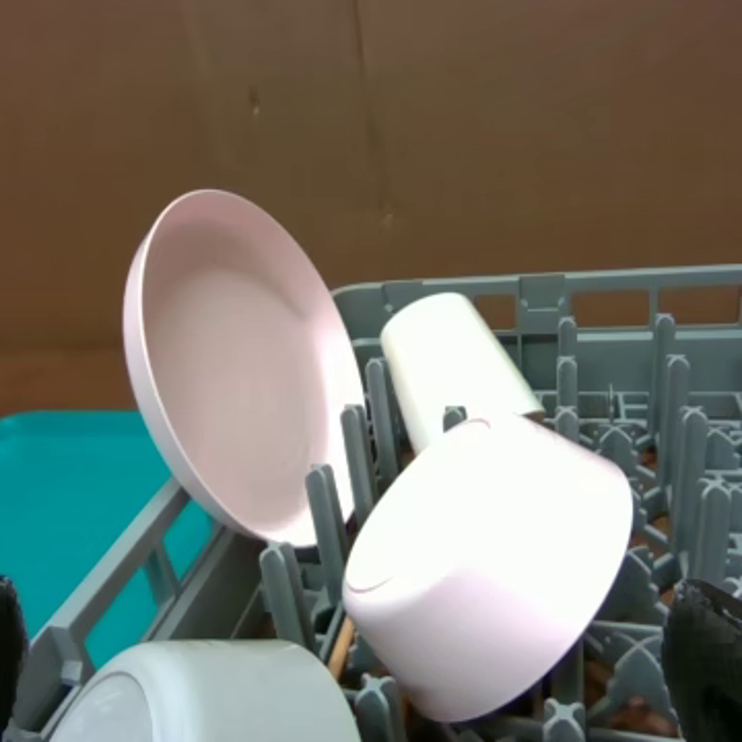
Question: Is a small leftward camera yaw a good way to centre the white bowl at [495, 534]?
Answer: no

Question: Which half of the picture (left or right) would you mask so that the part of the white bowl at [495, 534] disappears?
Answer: right

